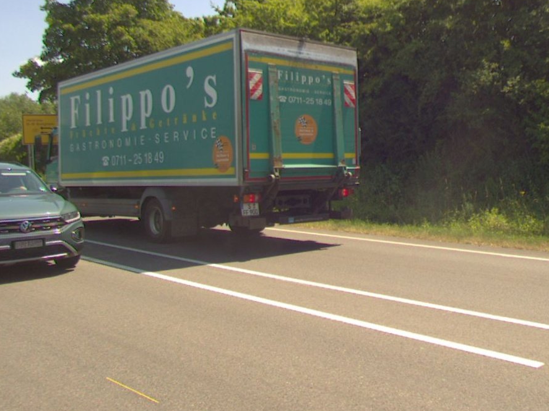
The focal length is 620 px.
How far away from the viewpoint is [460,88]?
1685 cm

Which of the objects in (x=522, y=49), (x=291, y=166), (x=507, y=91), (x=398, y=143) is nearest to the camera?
(x=291, y=166)

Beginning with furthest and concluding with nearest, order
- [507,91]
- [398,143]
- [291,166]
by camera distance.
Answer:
[507,91]
[398,143]
[291,166]

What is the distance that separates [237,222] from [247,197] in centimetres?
63

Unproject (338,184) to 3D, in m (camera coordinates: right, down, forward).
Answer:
(1.00, -0.31, 9.49)

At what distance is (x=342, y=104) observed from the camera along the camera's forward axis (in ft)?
30.9

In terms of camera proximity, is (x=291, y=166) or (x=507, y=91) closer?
(x=291, y=166)

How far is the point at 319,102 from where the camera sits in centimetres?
903

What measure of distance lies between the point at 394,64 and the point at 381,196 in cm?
220

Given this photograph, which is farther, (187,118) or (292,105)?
(187,118)

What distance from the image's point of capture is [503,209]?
1351cm

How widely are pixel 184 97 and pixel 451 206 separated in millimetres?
6718

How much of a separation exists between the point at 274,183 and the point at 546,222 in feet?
21.0

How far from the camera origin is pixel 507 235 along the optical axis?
1200cm

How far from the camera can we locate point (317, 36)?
906cm

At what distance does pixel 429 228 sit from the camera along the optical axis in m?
13.7

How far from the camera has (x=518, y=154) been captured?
15.5 meters

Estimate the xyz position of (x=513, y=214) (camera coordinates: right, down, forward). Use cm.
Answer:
(534, 23, 1327)

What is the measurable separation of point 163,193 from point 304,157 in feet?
13.6

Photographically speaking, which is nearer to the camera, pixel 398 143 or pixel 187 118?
pixel 398 143

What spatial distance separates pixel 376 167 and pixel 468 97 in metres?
6.34

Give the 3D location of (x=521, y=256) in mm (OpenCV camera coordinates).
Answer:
(3874, 798, 9349)

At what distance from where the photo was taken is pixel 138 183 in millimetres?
12313
